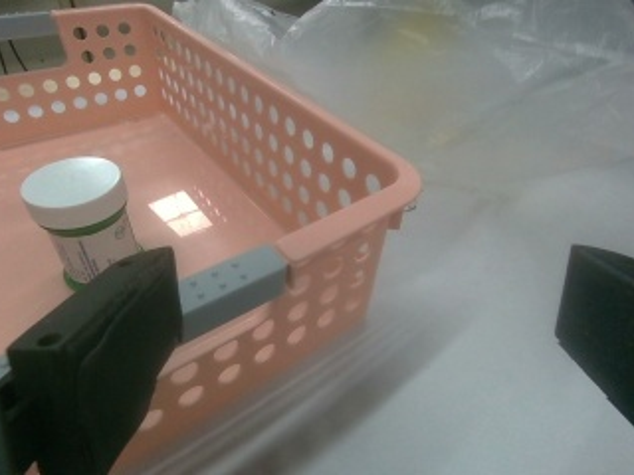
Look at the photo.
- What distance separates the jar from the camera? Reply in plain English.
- Roughly 18.1 cm.
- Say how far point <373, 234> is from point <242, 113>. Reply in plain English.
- Just about 12.8 cm.
